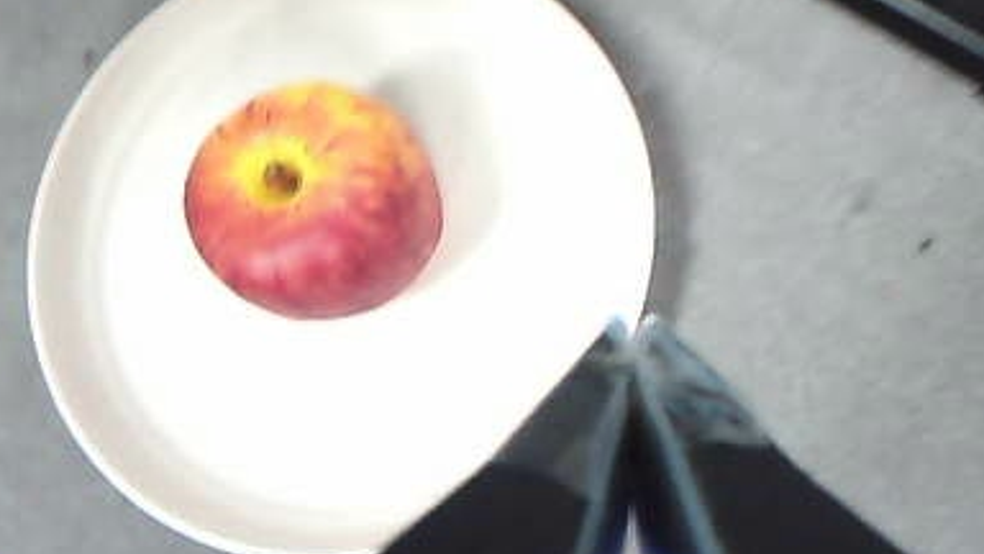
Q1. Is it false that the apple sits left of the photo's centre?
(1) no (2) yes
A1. (1)

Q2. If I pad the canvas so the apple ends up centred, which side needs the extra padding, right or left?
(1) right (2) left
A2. (2)

